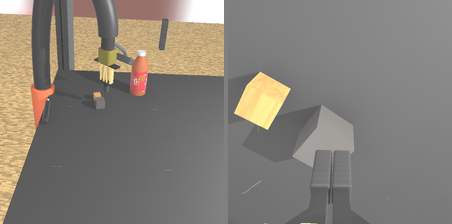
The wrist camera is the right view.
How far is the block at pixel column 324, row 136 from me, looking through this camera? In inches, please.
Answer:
Close to 5.5 in.
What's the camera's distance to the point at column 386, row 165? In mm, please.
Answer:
I'd estimate 194 mm.
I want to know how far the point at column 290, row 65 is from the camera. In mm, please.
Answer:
Approximately 149 mm.
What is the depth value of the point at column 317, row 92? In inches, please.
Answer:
Somewhere near 6.3 in.
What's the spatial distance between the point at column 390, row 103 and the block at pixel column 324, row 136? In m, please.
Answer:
I'd say 0.058 m.
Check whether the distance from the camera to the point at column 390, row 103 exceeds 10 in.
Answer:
No.
